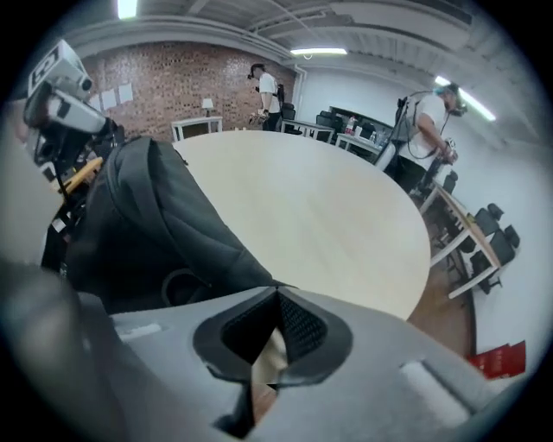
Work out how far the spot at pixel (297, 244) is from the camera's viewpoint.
16.0 centimetres
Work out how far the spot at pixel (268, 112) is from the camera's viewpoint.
147.5 centimetres
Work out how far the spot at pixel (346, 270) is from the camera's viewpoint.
14.0 centimetres
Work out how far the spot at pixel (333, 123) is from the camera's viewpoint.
319.0 centimetres
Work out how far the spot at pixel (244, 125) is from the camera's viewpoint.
286.3 centimetres
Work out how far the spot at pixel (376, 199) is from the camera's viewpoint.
27.6 centimetres
